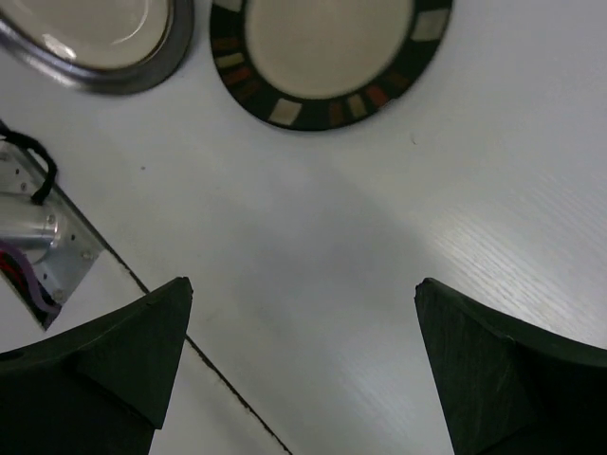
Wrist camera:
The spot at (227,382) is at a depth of 0.364 meters.
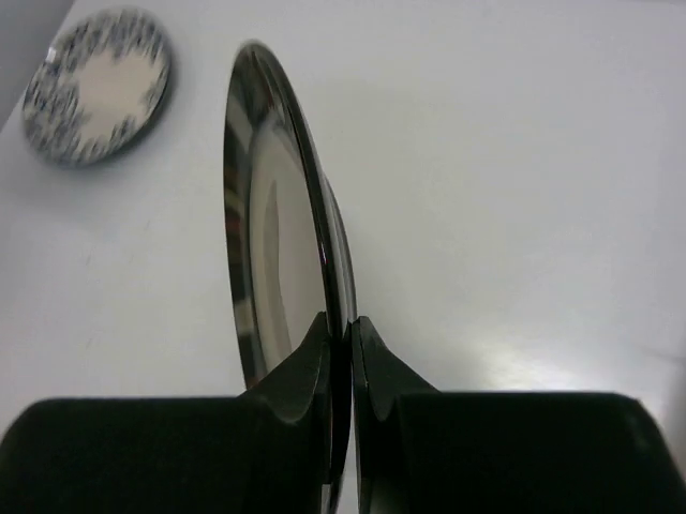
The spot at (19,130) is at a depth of 0.543 meters.
